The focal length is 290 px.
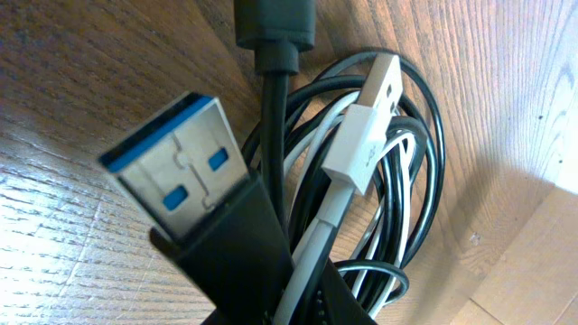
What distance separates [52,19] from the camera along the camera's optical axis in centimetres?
6.5

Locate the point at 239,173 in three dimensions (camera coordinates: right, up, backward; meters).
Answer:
(-0.010, -0.002, -0.055)

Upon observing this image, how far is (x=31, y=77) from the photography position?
0.067 m

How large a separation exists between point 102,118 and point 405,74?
0.139 metres

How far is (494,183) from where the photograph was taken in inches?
15.20

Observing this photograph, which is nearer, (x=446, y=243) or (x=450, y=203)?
(x=450, y=203)

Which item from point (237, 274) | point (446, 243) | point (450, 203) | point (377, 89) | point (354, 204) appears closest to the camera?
point (237, 274)

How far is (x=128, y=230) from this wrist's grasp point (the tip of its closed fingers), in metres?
0.056

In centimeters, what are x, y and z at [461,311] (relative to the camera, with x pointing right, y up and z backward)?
(50.3, -44.1, -86.0)

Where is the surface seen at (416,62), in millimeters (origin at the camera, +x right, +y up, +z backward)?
(67, 53, -155)

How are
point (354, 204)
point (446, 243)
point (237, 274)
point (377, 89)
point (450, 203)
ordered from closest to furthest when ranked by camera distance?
1. point (237, 274)
2. point (377, 89)
3. point (354, 204)
4. point (450, 203)
5. point (446, 243)

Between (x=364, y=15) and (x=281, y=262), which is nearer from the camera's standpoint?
(x=281, y=262)

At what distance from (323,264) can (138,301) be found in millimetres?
85

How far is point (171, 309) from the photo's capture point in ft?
0.427

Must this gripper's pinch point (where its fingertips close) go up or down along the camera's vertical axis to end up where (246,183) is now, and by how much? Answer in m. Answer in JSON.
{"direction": "up", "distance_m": 0.030}

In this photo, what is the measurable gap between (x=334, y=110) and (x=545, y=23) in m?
0.249

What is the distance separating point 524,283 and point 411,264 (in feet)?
2.376

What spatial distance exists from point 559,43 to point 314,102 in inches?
12.33

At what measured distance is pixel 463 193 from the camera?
1.057ft

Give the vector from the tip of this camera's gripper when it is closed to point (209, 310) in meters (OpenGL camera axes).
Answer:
(-0.040, -0.040, -0.052)

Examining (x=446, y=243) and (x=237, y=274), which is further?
(x=446, y=243)

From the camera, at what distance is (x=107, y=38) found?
0.236ft

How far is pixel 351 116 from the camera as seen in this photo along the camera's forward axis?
85 mm

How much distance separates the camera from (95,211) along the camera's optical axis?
9.0 cm

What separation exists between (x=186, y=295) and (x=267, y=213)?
9.7cm

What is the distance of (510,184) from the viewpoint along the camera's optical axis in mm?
454

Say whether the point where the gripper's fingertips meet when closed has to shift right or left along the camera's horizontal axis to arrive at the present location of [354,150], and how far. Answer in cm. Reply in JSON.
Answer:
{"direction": "right", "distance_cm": 1.9}
